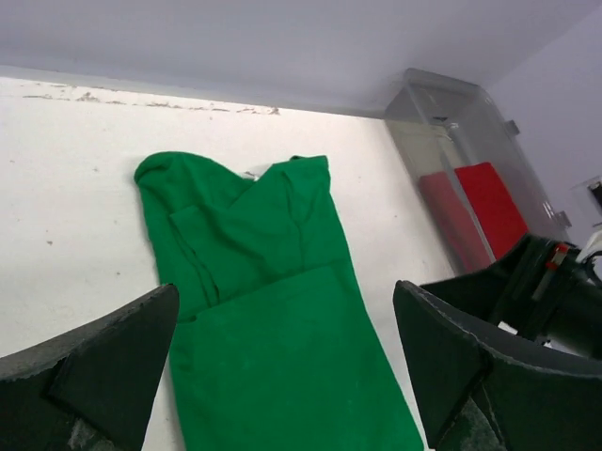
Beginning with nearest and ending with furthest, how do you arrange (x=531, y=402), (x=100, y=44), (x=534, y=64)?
1. (x=531, y=402)
2. (x=100, y=44)
3. (x=534, y=64)

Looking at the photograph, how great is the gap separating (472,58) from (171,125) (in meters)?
0.535

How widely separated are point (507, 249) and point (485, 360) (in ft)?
2.066

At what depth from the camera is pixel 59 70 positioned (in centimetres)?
36.3

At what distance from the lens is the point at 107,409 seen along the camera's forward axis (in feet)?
0.303

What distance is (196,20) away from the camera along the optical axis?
1.219 feet

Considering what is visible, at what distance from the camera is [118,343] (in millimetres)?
98

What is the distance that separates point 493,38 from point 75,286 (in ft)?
2.247

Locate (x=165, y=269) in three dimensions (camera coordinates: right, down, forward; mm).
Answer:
(-130, 37, 335)

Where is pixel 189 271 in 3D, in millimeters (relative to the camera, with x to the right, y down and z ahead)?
(-111, 40, 345)

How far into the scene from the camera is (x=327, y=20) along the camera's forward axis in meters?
0.436

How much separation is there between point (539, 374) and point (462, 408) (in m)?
0.033

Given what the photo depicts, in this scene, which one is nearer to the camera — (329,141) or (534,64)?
(329,141)

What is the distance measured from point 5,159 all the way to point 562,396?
39.1 centimetres

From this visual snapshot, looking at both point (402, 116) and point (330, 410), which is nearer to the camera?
point (330, 410)

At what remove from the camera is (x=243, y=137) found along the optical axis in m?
0.459

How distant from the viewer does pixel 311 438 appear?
0.346 meters

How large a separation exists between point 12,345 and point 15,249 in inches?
2.87

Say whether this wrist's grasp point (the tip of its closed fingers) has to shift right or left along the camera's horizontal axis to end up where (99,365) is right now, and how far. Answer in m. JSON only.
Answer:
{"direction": "left", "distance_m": 0.043}

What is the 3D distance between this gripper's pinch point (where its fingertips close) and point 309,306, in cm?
25.4

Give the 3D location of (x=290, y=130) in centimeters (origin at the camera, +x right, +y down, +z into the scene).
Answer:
(-2.4, -13.7, 51.1)

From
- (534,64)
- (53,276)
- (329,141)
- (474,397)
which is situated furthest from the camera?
(534,64)

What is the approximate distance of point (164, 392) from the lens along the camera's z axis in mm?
299

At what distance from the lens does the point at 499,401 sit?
72mm

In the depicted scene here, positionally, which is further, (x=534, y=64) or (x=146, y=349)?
(x=534, y=64)

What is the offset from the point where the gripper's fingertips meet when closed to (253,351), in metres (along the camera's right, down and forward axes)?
(-0.043, 0.093, 0.198)

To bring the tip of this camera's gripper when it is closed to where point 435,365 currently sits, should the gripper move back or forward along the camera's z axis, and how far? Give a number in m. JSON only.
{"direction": "back", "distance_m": 0.043}
